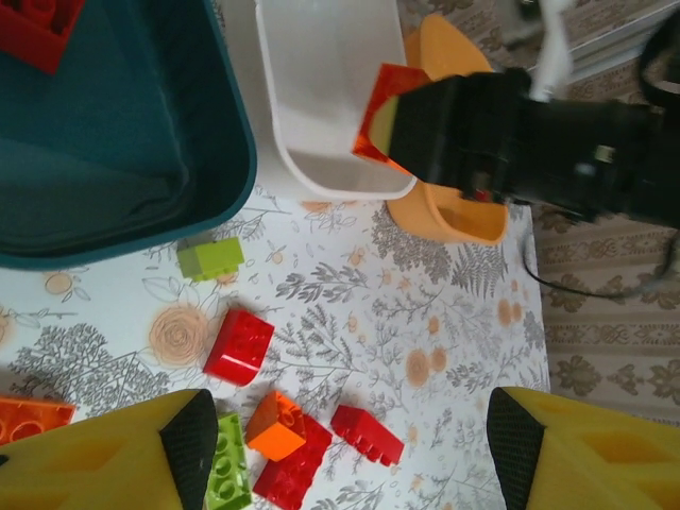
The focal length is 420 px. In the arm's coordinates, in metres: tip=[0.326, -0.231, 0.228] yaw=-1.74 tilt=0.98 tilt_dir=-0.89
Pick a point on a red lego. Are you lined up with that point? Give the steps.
Red lego: pixel (36, 27)
Where the gripper would land if lowered vertically: (100, 373)
Error right in the picture ≈ -0.059 m
Error up in the picture ≈ 0.172 m
Picture right, in the arm's axes = (cos(yaw), sin(yaw)) = (cos(-1.74), sin(-1.74)) = (-0.168, -0.986)
Picture up, in the arm's axes = (-sin(yaw), cos(yaw)) = (0.986, -0.168)
Move = error right × picture right + error up × picture up = -0.059 × (-0.168, -0.986) + 0.172 × (0.986, -0.168) = (0.180, 0.029) m
Target = tip + move = (0.326, -0.231) + (0.180, 0.029) = (0.506, -0.202) m
Distance to move = √(0.180² + 0.029²) = 0.182 m
Lined up (within 0.02 m)? 0.182 ≥ 0.02, so no
